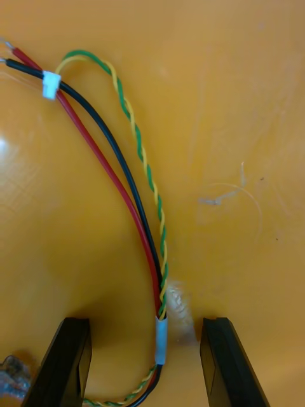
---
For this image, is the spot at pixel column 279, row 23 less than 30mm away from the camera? no
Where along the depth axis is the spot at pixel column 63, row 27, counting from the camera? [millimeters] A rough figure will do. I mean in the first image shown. 62
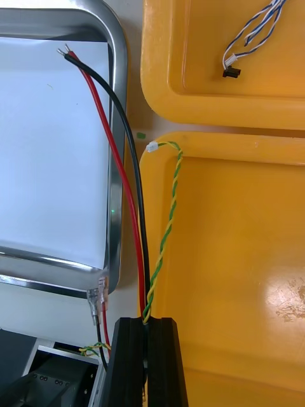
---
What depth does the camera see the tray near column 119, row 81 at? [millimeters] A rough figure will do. 179
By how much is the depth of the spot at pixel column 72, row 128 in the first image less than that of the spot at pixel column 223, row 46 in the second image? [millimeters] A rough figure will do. 112
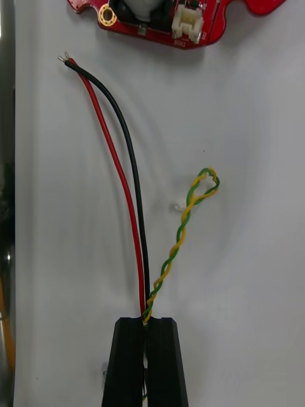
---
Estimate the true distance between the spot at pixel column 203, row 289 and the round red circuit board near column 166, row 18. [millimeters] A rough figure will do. 105
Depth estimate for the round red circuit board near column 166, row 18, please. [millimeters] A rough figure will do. 71
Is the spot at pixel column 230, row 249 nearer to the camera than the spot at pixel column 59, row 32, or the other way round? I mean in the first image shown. spot at pixel column 59, row 32
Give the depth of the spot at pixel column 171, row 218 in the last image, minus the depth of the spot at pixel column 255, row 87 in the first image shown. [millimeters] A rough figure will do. 35
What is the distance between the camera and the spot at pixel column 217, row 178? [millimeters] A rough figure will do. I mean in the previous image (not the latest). 220
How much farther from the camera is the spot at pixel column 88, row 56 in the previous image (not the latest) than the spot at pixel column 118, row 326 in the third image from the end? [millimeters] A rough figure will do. 97
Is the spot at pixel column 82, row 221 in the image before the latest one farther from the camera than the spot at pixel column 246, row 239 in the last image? yes
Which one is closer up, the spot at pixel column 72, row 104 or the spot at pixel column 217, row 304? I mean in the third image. spot at pixel column 72, row 104
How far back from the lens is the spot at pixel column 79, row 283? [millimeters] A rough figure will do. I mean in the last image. 114
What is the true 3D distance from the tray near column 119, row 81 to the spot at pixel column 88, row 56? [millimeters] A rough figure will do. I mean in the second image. 44
